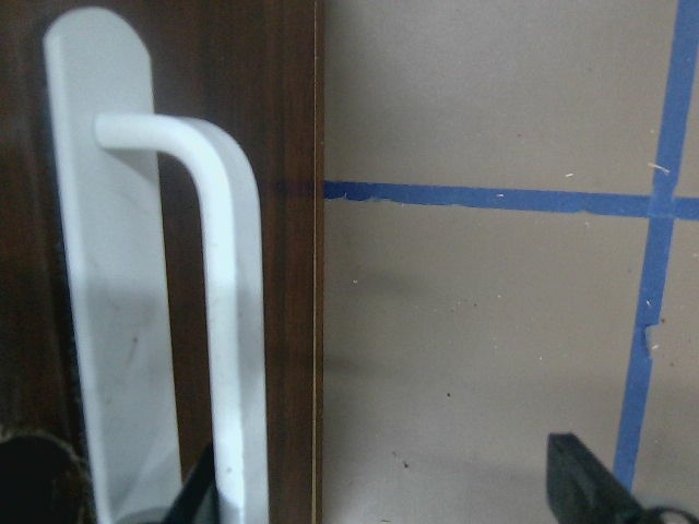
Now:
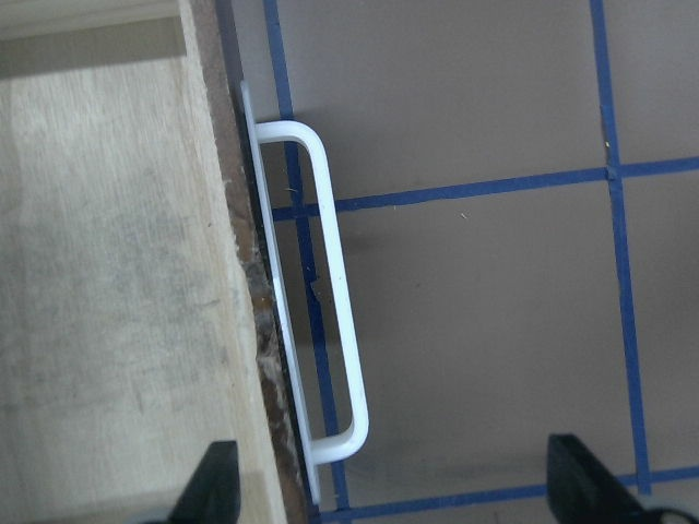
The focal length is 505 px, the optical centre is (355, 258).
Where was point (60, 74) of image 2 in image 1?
out of view
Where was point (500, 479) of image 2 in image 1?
out of view
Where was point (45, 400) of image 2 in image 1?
hidden
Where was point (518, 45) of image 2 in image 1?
out of view
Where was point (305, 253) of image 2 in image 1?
[650, 279]
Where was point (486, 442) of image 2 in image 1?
out of view
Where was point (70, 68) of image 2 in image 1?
out of view
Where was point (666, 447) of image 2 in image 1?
out of view
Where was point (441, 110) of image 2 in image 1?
out of view
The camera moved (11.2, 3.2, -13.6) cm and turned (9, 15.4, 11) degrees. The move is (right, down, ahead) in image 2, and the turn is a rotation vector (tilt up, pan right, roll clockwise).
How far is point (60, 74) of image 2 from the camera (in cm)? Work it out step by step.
In image 1: out of view, so can't triangulate
Depth ≈ 26.6 cm
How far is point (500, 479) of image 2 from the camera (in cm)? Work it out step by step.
In image 1: out of view, so can't triangulate
Depth ≈ 40.4 cm
